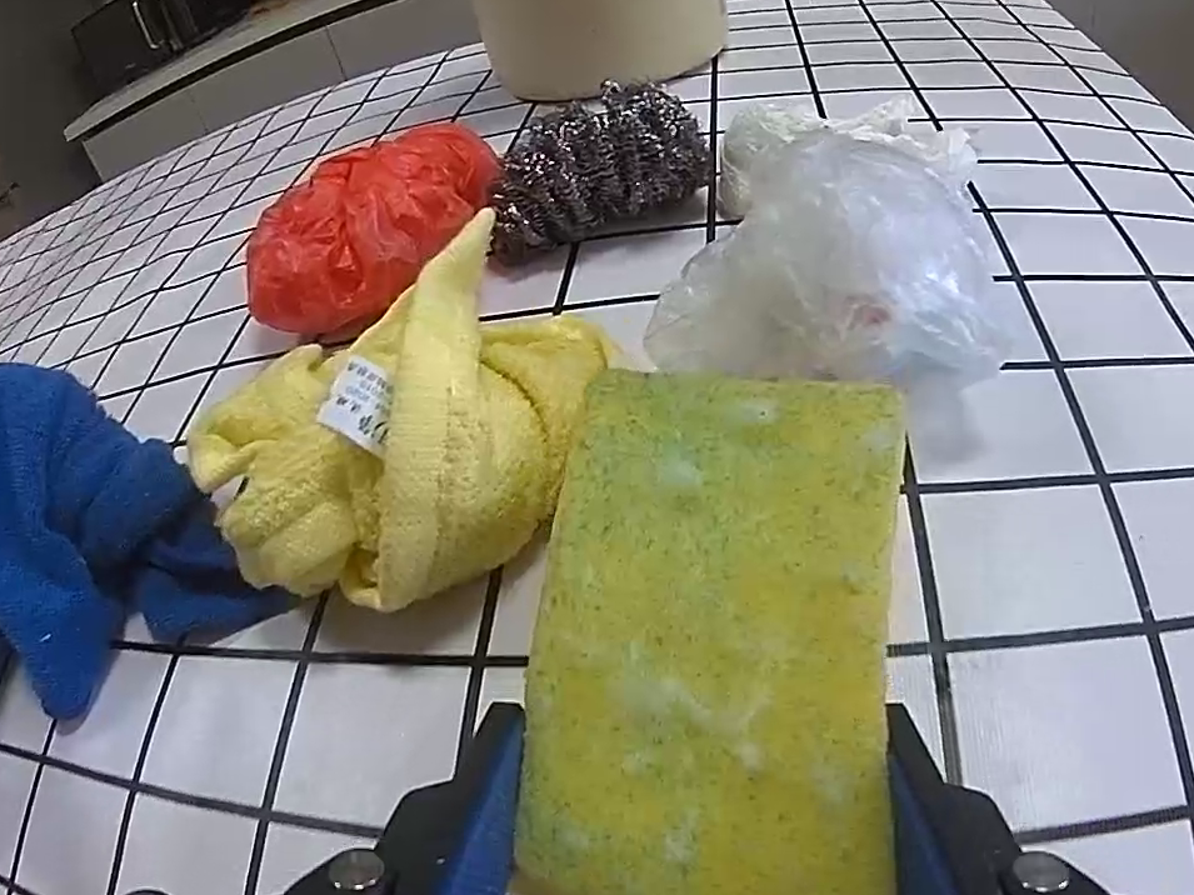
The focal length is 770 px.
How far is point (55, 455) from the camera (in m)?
0.152
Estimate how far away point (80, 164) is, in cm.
147.5
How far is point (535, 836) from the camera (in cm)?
10.4
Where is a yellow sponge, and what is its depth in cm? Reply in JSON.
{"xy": [708, 653], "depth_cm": 11.4}
